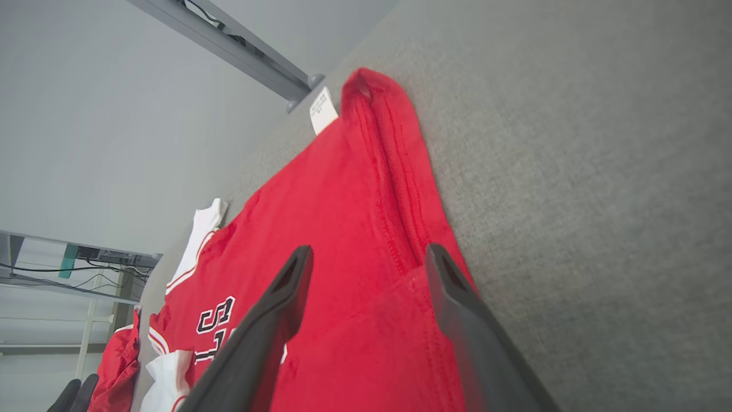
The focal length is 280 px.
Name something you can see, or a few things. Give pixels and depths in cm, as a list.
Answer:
- red cloth (343, 201): 18.9 cm

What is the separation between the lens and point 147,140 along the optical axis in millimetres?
619

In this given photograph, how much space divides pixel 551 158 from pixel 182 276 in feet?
1.305

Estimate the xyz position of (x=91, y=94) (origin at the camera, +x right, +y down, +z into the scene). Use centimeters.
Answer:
(-51.2, -25.2, 50.2)

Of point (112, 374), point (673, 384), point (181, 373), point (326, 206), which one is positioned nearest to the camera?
point (673, 384)

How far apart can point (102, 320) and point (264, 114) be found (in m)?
2.538

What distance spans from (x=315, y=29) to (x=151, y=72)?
306mm

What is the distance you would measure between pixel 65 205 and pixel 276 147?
868mm

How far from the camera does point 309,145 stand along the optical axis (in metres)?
0.237

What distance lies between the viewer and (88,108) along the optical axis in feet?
1.719

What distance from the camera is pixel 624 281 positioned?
0.094m

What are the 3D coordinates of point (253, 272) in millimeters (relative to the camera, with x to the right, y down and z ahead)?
(-96, 37, 240)

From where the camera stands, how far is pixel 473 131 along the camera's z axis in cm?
14.4

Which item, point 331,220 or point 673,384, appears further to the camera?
point 331,220

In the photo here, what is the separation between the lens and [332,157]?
208 millimetres

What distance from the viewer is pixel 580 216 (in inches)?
4.18

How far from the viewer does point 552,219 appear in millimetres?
112

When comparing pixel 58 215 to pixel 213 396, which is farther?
pixel 58 215
